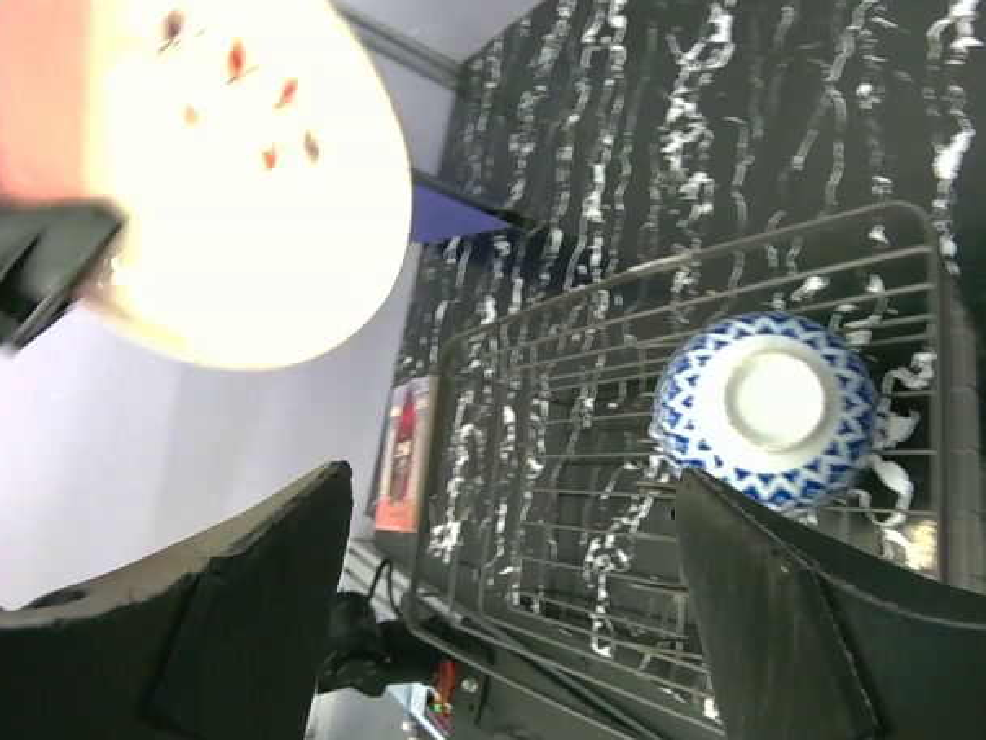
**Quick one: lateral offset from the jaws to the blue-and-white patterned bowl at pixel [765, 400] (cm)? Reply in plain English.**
The arm's lateral step to align the jaws with the blue-and-white patterned bowl at pixel [765, 400] is 12.2 centimeters to the right.

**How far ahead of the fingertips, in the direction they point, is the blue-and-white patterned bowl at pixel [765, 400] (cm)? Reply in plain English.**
Measured along the approach axis, the fingertips are short of the blue-and-white patterned bowl at pixel [765, 400] by 10.8 centimeters.

